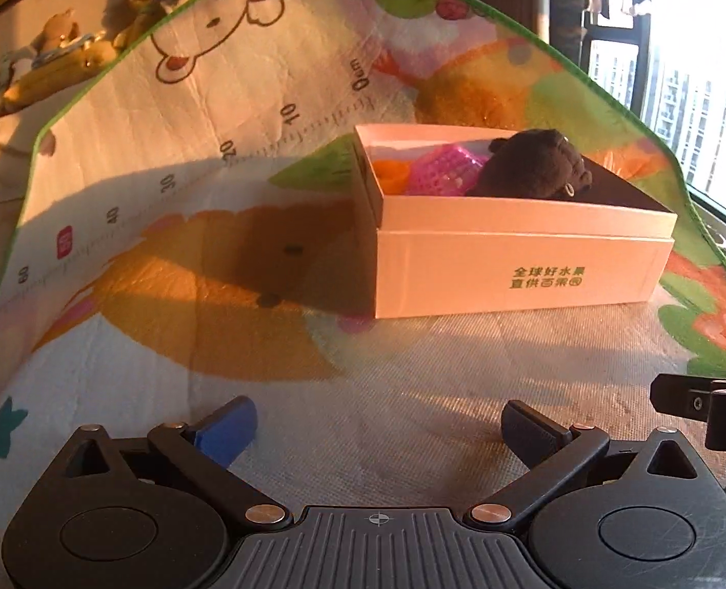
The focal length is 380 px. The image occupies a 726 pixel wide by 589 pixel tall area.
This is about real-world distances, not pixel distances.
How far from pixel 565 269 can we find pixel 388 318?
4.04 inches

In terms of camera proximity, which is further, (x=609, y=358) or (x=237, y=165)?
(x=237, y=165)

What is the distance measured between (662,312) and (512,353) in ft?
0.442

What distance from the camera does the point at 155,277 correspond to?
0.225m

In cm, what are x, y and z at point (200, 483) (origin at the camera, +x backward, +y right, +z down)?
(-6.8, -3.4, 3.9)

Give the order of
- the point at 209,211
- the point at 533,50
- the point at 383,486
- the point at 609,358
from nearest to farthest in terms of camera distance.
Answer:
the point at 383,486, the point at 609,358, the point at 209,211, the point at 533,50

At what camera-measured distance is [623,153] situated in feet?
1.204

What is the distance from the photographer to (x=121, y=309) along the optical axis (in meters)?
0.196

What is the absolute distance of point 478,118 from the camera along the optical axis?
404 mm

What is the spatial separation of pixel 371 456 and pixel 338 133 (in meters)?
0.409

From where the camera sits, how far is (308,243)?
0.270 m

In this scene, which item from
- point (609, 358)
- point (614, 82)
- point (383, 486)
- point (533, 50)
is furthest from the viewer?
point (614, 82)

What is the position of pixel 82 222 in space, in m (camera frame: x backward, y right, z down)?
(-0.467, -0.432, -0.115)

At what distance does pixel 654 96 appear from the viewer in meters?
1.771

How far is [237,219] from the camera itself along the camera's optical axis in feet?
0.990

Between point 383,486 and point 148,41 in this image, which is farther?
point 148,41

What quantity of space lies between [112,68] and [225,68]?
0.218 metres

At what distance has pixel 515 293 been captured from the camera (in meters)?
0.197

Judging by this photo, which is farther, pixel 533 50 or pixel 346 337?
pixel 533 50

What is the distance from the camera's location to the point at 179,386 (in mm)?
160

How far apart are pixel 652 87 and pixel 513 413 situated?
114.42 inches

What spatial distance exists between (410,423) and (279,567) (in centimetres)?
10.8

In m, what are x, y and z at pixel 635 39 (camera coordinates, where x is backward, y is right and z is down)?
(-1.655, 1.827, -1.779)
